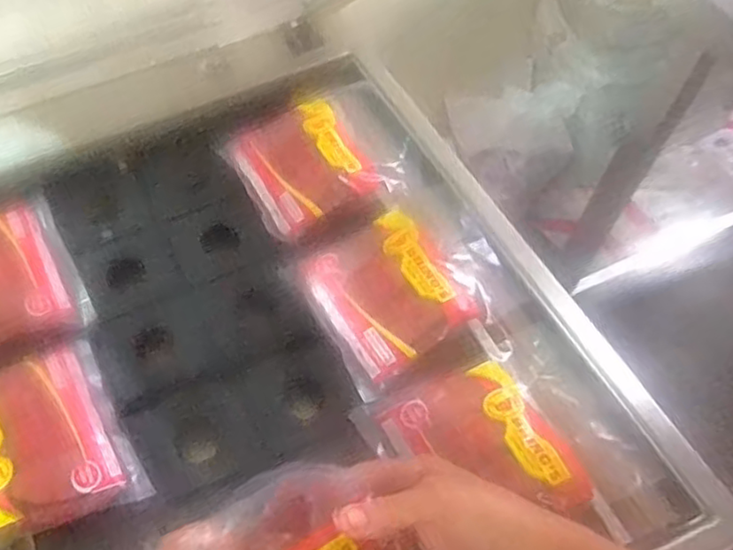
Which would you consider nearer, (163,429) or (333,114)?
(163,429)

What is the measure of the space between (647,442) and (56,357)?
459mm

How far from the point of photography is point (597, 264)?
162.9 centimetres

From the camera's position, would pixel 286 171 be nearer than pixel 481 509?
No

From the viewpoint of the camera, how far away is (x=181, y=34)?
26.39 inches

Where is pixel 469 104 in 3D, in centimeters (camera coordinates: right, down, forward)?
(20.5, -35.5, 148.6)

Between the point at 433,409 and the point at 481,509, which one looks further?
the point at 433,409

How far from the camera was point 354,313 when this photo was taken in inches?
22.35

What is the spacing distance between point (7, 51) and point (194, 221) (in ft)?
0.772

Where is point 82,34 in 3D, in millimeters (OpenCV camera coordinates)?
(-278, -232, 638)

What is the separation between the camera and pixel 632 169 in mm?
1497

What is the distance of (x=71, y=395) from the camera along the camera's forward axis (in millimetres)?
508

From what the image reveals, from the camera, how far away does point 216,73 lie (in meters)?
0.706

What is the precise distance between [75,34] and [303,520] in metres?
0.511

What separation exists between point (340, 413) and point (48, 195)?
14.21 inches

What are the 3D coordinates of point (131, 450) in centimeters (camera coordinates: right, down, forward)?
(-18.8, 13.9, 51.0)

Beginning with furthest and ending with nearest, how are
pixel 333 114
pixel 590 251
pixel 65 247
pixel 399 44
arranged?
pixel 590 251
pixel 399 44
pixel 333 114
pixel 65 247

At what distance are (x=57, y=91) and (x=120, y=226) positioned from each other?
0.509 ft

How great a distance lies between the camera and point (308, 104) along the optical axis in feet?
2.223

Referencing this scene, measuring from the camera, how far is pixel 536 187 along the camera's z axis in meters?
1.531

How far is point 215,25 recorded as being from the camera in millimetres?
670

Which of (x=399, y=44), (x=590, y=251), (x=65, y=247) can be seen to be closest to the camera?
(x=65, y=247)

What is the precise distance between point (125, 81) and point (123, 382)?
322 mm
